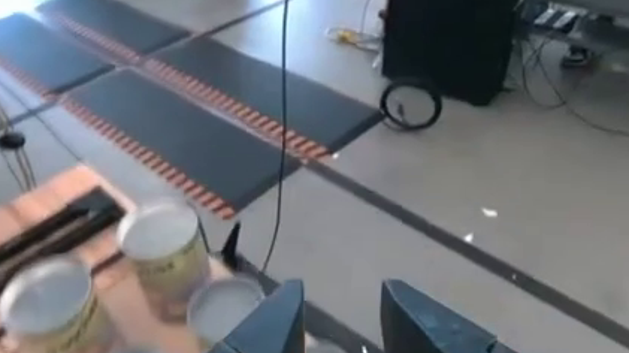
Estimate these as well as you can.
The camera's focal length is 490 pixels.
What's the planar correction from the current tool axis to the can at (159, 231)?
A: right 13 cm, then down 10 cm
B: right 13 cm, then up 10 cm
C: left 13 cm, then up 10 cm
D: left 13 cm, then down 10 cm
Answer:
D: left 13 cm, then down 10 cm
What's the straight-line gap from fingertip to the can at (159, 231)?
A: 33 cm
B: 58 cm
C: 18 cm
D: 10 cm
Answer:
A: 33 cm
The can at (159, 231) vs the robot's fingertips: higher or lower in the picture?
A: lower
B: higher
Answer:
B: higher
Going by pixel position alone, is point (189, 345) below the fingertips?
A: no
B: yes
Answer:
B: yes
